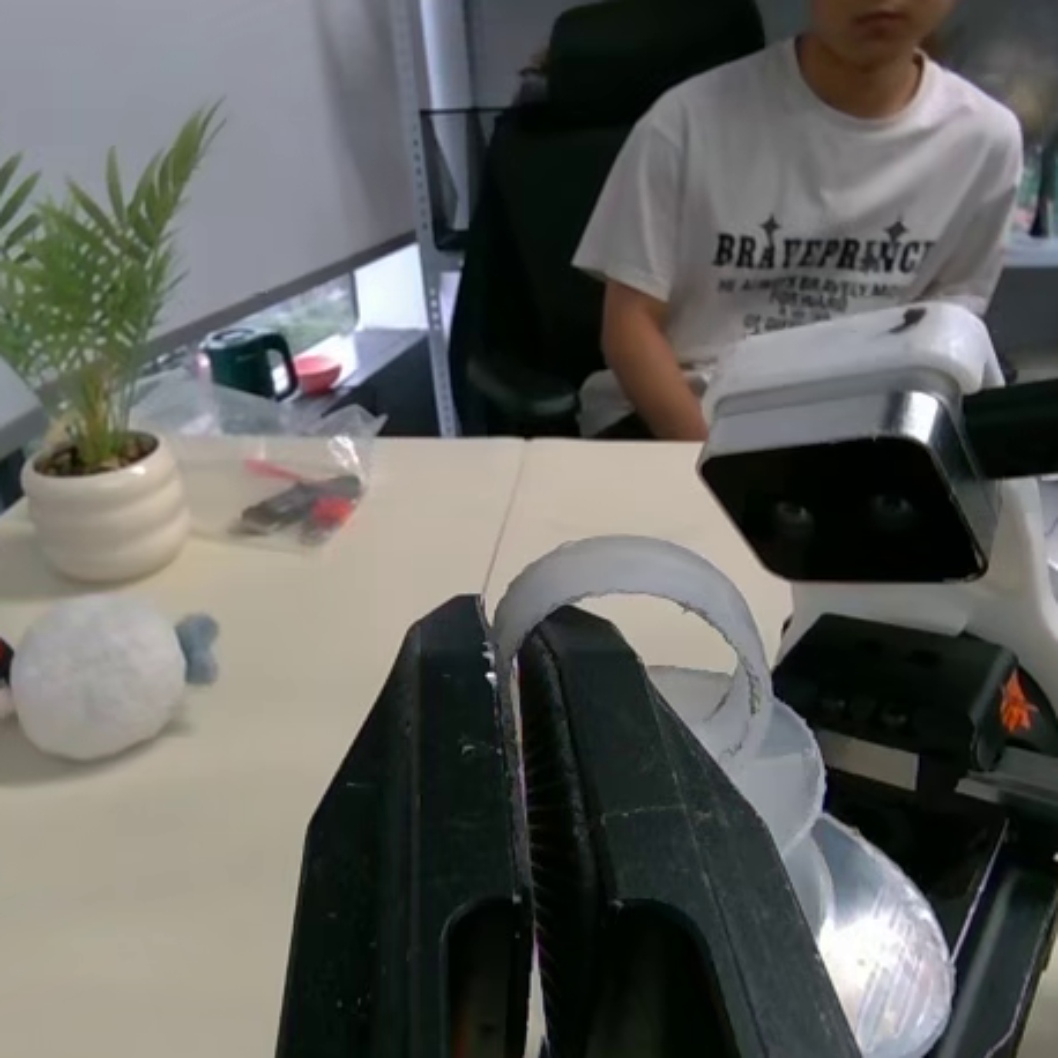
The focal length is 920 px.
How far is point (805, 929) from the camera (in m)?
0.061
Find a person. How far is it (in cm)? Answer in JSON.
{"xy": [807, 209], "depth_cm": 105.5}
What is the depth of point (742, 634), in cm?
9.7
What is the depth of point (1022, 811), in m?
0.140
